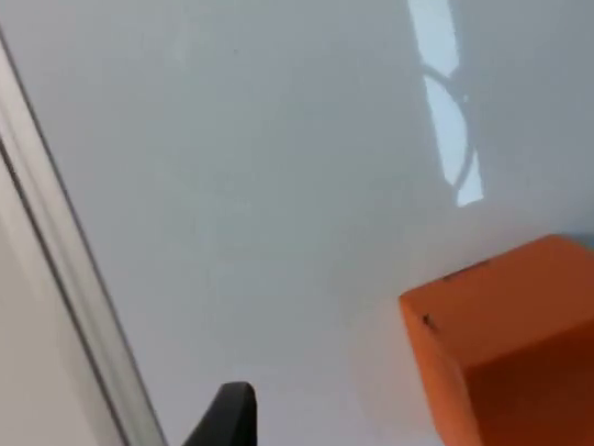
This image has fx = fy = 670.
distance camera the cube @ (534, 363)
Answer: 15.8 centimeters
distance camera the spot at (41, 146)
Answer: 18.3 centimeters
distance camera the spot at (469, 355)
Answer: 16.0 centimeters
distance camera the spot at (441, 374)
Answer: 17.7 centimeters
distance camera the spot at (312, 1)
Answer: 18.5 centimeters
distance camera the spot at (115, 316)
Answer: 19.5 centimeters
